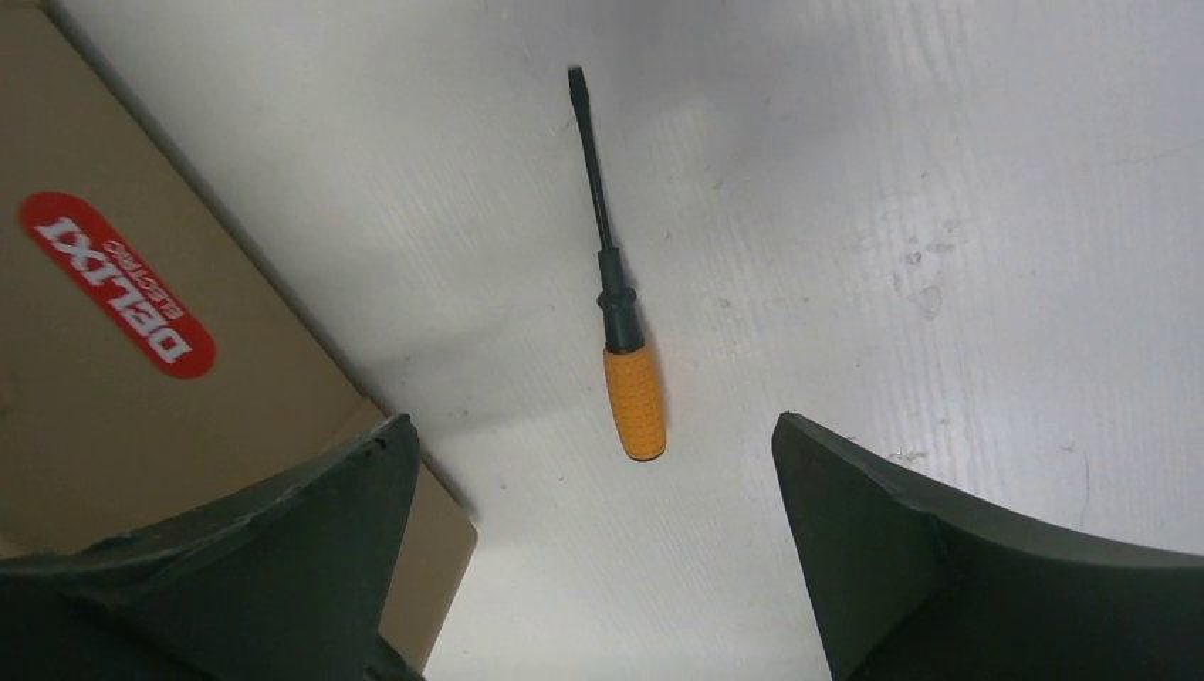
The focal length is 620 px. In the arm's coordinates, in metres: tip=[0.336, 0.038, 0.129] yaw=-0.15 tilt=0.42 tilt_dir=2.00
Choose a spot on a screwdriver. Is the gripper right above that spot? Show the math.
Screwdriver: pixel (633, 379)
Where the gripper would land: (664, 256)
Error right in the picture ≈ -0.008 m
Error up in the picture ≈ -0.048 m
Picture right, in the arm's axes = (cos(yaw), sin(yaw)) = (cos(-0.15), sin(-0.15)) = (0.989, -0.149)
Picture up, in the arm's axes = (-sin(yaw), cos(yaw)) = (0.149, 0.989)
Move = error right × picture right + error up × picture up = -0.008 × (0.989, -0.149) + (-0.048) × (0.149, 0.989) = (-0.015, -0.046) m
Target = tip + move = (0.336, 0.038) + (-0.015, -0.046) = (0.321, -0.008) m
Distance to move = √((-0.015)² + (-0.046)²) = 0.048 m
Lined up (within 0.02 m)? 0.048 ≥ 0.02, so no
